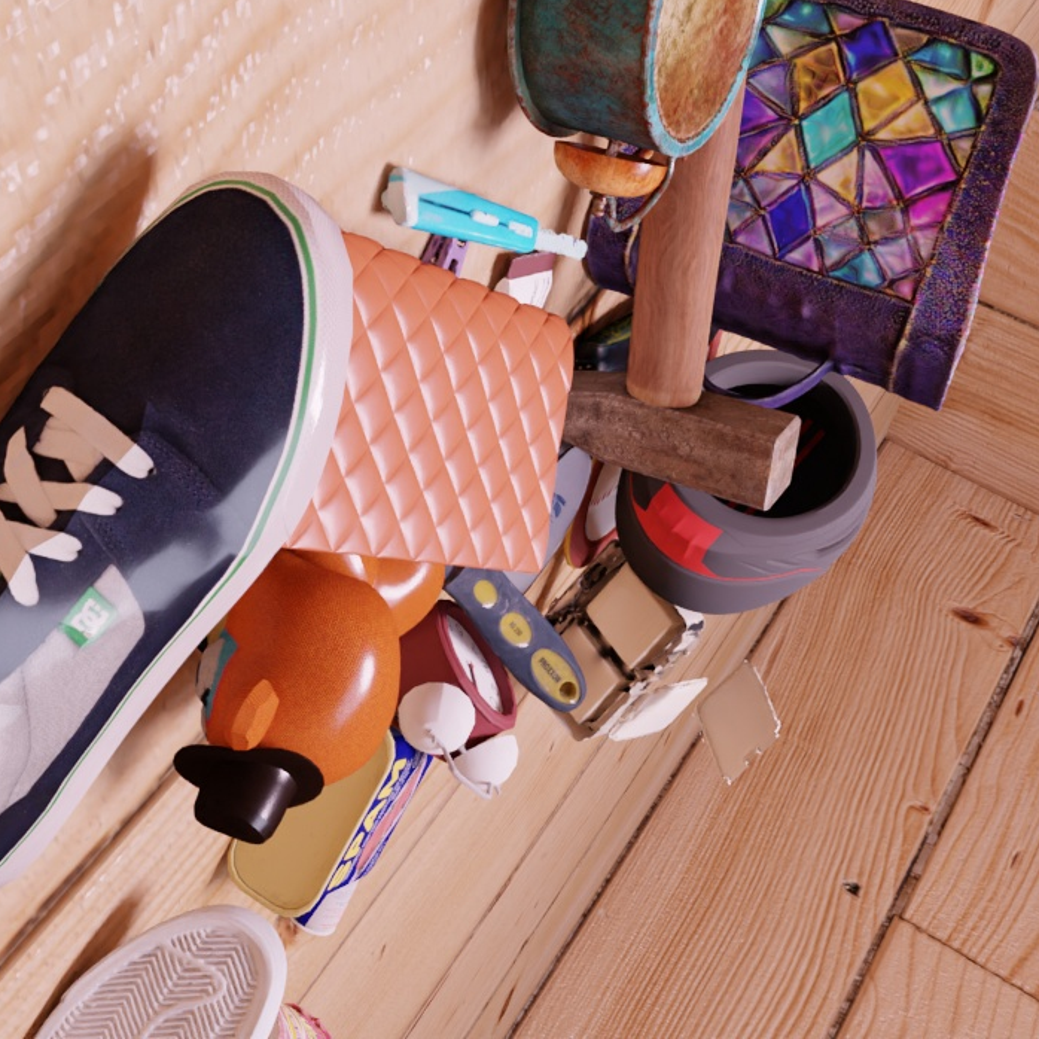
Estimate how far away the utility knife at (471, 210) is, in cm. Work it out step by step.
Edge pixels: (385, 182), (584, 256)
Actual span parallel to the image plane ≈ 9.0 cm
Apparent span = √((584 − 385)² + (256 − 182)²) = 212 px
Focal length ≈ 1370 px
Distance from the camera = focal length × actual span / apparent span = 1370 × 9.0 / 212 = 58.2 cm
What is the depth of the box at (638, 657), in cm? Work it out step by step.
Edge pixels: (555, 601), (743, 771)
Actual span parallel to the image plane ≈ 19.5 cm
Apparent span = √((743 − 555)² + (771 − 601)²) = 253 px
Distance from the camera = focal length × actual span / apparent span = 1370 × 19.5 / 253 = 105.6 cm
